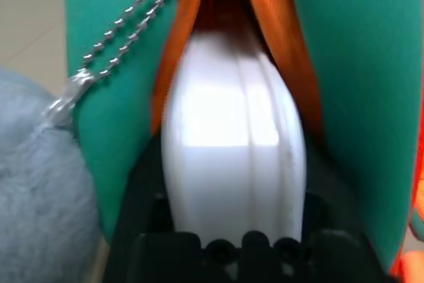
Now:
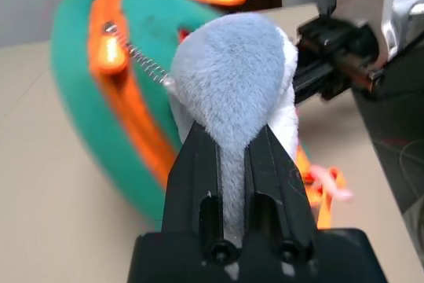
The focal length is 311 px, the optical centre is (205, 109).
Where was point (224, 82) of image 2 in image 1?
moved
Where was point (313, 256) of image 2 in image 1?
on the gripper
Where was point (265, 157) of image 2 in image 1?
on the gripper
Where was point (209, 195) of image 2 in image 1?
on the gripper
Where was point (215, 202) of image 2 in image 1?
on the gripper
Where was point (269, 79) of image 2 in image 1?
moved
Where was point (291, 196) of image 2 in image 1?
on the gripper
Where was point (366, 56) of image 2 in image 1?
out of view
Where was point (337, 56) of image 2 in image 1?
out of view
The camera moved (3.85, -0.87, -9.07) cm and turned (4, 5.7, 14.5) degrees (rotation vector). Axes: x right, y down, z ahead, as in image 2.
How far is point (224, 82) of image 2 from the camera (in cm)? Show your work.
Same point in image 1: it moved, so can't triangulate
Depth ≈ 11.4 cm
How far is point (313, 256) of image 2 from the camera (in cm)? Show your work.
Same point in image 1: it moves with the camera, so can't triangulate
Depth ≈ 6.1 cm
